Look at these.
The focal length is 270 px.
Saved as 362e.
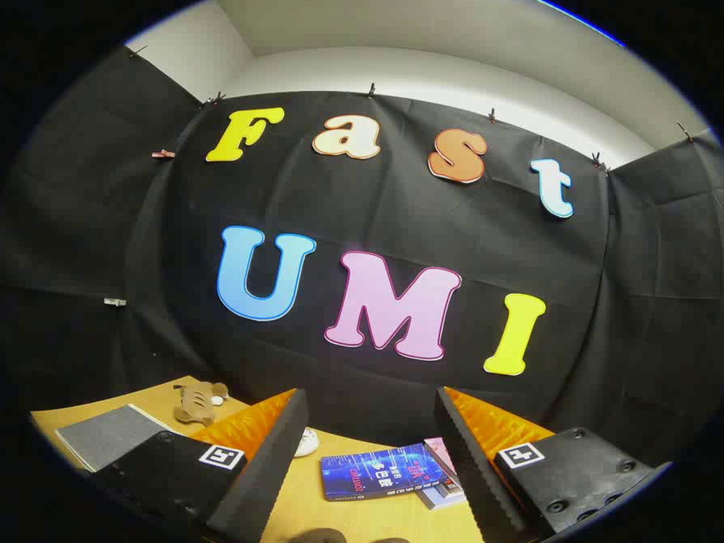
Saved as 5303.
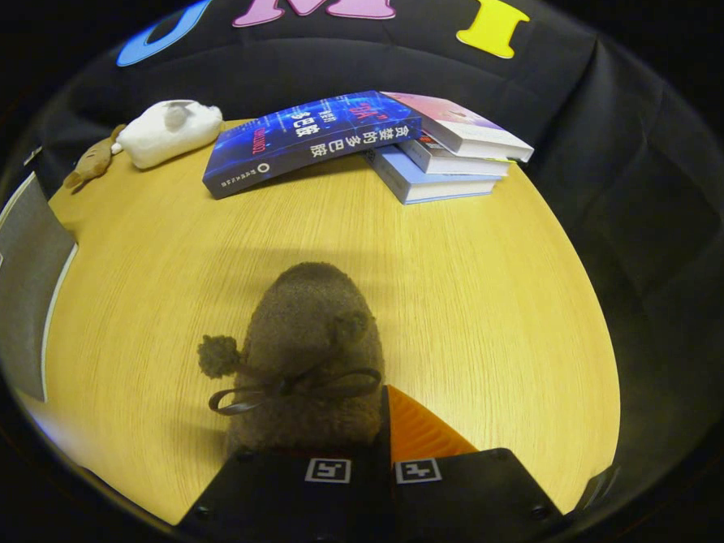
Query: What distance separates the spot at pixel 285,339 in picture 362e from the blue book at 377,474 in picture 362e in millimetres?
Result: 531
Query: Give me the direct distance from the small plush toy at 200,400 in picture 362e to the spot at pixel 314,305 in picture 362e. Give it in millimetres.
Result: 492
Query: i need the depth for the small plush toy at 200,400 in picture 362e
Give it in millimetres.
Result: 580
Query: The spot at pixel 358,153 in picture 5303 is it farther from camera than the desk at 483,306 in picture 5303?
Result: Yep
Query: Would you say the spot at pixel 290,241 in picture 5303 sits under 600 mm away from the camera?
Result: Yep
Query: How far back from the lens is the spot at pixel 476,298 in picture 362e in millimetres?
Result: 744
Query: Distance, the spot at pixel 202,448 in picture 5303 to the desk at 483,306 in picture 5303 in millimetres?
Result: 276
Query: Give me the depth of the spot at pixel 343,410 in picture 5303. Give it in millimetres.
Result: 102
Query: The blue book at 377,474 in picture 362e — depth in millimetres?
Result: 411
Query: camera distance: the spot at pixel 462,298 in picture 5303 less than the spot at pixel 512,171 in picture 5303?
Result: Yep
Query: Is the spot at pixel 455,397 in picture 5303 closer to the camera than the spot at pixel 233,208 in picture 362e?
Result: Yep
